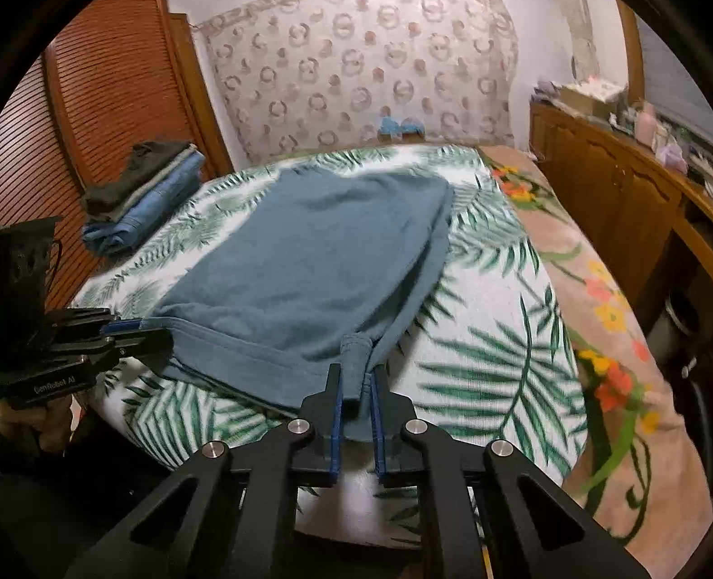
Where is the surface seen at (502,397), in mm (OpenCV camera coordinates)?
(66, 48, 112)

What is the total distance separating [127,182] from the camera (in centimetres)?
34.0

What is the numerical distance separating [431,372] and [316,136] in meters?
2.259

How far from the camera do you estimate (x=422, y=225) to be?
21.3cm

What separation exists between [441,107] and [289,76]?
3.649ft

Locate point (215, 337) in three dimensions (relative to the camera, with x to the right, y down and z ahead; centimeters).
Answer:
(-8.8, 2.9, 16.5)

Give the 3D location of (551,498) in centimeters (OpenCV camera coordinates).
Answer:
(4.8, 4.9, 4.4)

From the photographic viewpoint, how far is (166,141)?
0.400 meters

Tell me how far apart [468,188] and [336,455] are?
268 mm

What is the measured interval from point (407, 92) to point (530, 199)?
146.0cm

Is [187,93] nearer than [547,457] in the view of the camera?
No

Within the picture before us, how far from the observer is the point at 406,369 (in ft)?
0.438

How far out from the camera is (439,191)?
251mm

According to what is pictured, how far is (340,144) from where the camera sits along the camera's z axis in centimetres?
202.2

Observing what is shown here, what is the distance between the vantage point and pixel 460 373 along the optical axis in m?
0.126

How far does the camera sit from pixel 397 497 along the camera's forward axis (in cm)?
9.8

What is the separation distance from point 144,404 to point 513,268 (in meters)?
0.260

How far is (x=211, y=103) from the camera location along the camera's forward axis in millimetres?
1790

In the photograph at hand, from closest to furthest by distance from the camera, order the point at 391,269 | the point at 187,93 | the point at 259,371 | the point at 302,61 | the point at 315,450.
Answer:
the point at 315,450
the point at 259,371
the point at 391,269
the point at 187,93
the point at 302,61

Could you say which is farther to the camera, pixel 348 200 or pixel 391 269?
pixel 348 200

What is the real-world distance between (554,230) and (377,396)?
0.740 m

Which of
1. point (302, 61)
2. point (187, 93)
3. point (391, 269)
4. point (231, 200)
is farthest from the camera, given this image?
point (302, 61)

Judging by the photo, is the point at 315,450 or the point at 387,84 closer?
the point at 315,450
